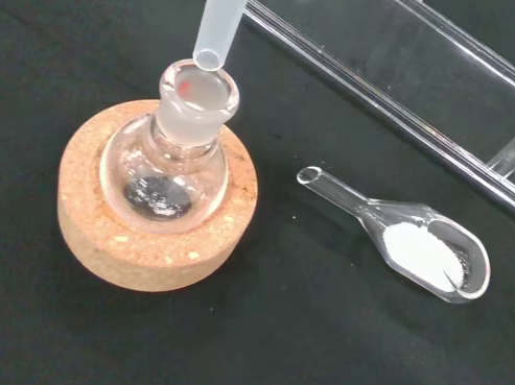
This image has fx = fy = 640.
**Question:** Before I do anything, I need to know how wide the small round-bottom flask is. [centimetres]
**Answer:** 4.5 centimeters

